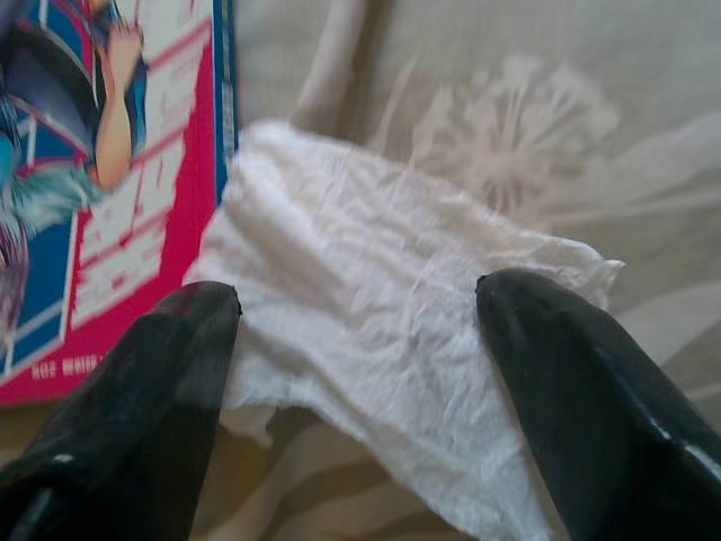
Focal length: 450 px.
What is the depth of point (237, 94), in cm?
14.4
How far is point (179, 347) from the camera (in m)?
0.07
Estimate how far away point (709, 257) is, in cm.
10.5
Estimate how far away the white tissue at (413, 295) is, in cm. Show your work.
Physical size ≈ 6.6 cm
Edges: (357, 440), (455, 188)
Size in pixels = sqrt((455 - 357)^2 + (440 - 188)^2) = 270 px
Depth = focal length * physical size / size in pixels = 450 * 6.6 / 270 = 11.0 cm
